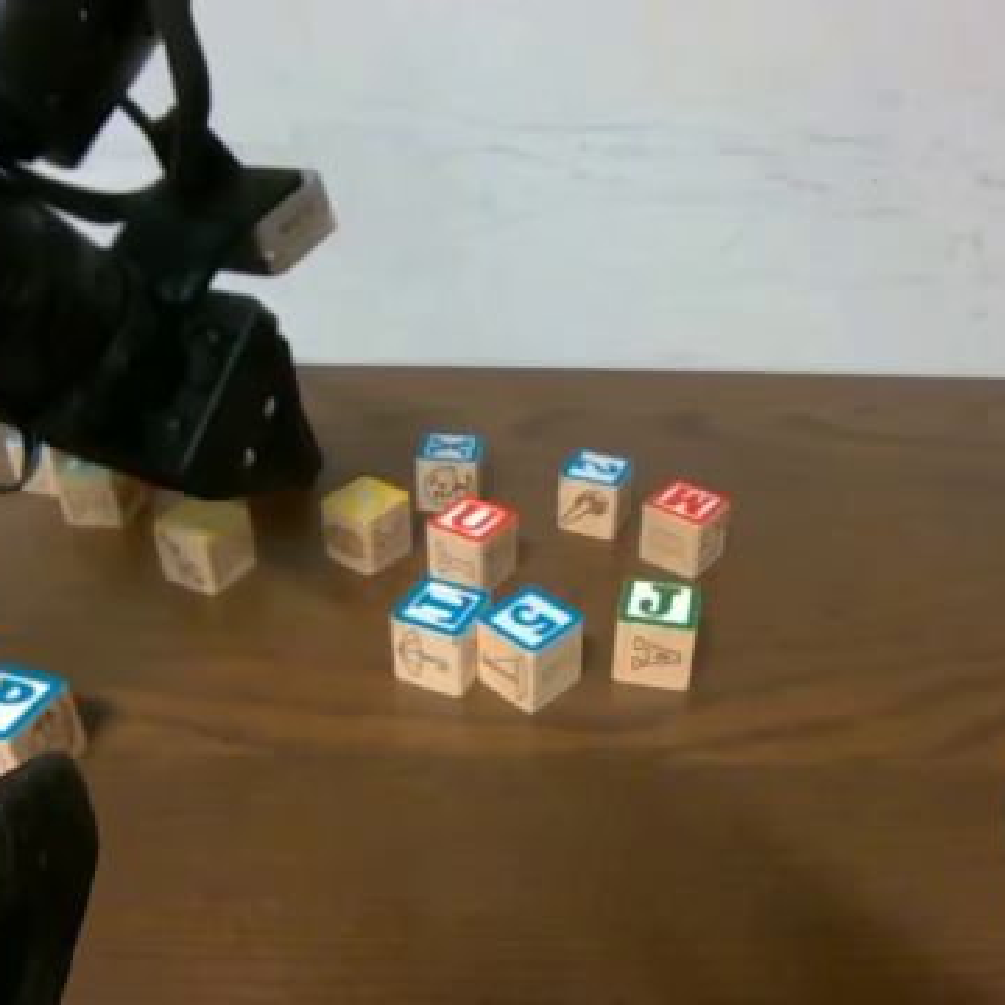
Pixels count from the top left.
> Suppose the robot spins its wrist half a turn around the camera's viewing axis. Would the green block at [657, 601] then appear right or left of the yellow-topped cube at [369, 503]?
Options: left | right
left
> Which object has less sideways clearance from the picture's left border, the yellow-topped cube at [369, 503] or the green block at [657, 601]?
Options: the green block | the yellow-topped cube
the yellow-topped cube
